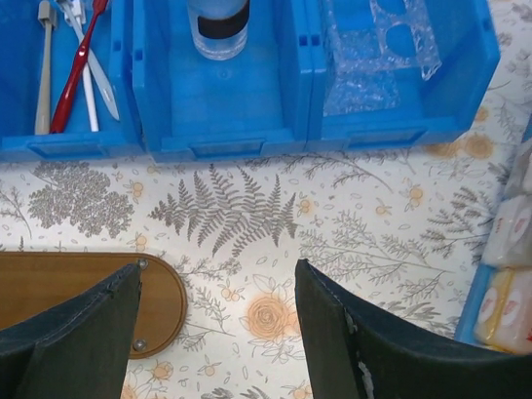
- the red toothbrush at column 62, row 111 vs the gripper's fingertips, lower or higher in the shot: higher
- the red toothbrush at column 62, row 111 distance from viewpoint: 16.8 inches
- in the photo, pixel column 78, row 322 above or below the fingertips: below
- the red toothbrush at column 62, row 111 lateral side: left
